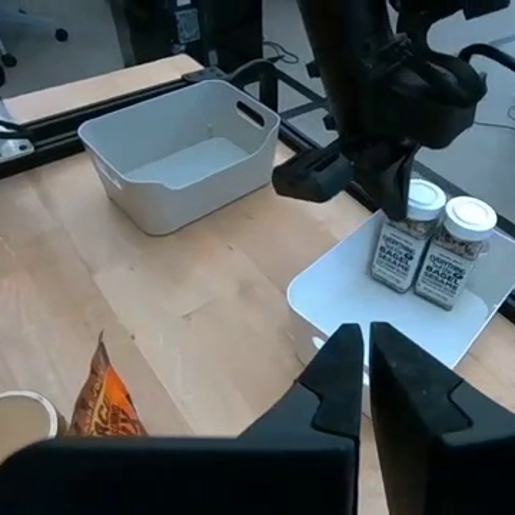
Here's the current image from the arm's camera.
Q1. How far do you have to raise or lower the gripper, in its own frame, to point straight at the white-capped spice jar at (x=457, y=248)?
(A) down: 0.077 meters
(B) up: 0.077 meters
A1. A

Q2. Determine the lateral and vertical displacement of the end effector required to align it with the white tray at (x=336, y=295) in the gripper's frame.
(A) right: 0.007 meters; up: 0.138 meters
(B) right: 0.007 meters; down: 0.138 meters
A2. B

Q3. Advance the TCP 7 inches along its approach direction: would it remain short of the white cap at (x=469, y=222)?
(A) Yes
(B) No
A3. A

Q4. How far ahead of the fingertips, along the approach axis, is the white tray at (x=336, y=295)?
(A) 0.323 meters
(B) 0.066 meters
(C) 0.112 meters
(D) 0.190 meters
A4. A

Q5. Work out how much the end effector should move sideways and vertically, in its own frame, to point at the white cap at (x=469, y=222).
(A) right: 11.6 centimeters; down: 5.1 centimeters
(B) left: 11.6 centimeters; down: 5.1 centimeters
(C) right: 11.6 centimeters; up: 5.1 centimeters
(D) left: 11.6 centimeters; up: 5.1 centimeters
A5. A

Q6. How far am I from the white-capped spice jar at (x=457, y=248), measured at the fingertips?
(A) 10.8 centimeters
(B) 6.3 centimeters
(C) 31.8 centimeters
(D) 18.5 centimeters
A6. C

